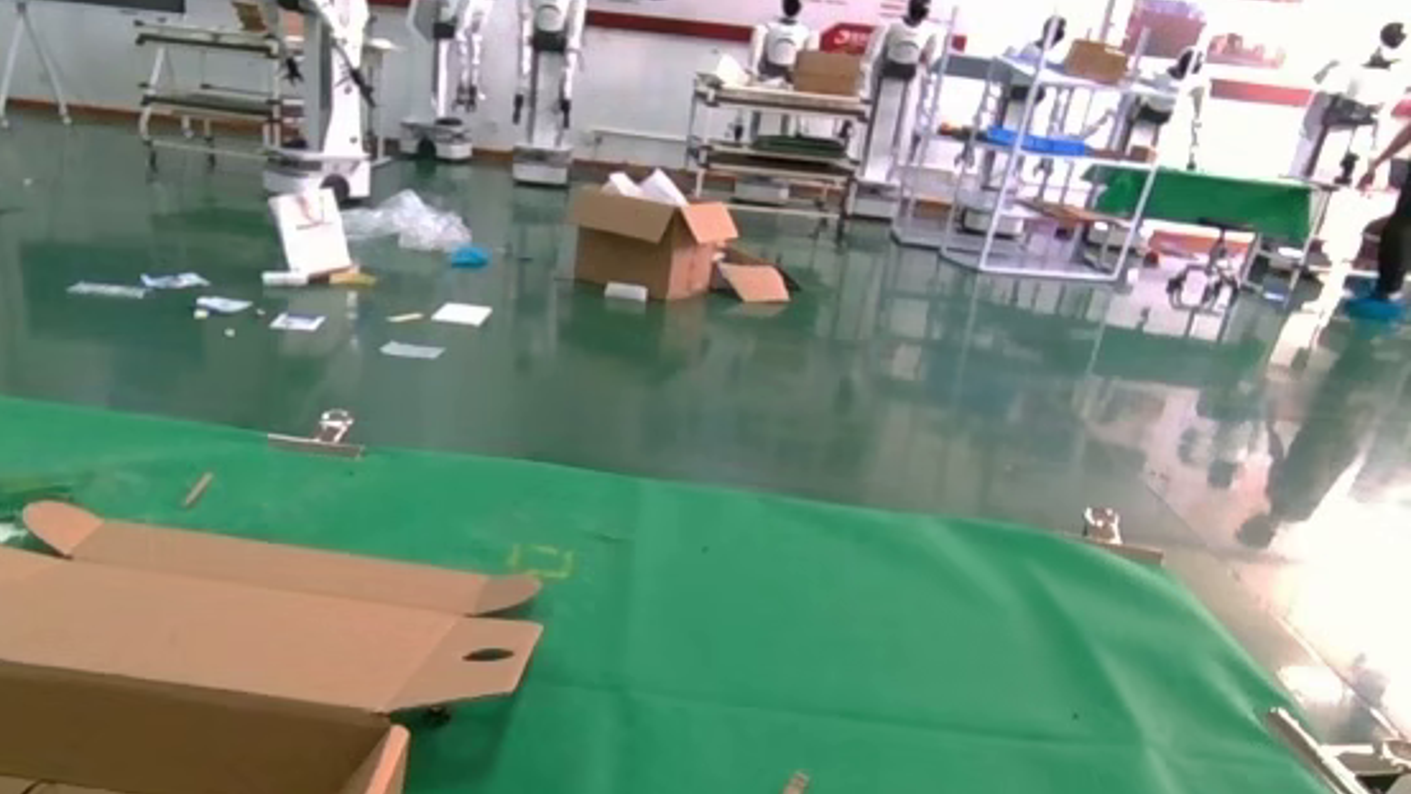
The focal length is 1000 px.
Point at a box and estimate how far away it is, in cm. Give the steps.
Pixel: (636, 241)
Edge pixels: (579, 239), (713, 254)
Span in the image = sqrt((713 - 579)^2 + (254 - 239)^2) = 135 px
Physical span: about 57.2 cm
Depth = focal length * physical span / span in the image = 1000 * 57.2 / 135 = 423.7 cm
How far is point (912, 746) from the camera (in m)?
0.490
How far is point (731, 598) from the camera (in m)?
0.608
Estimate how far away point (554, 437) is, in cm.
283.7
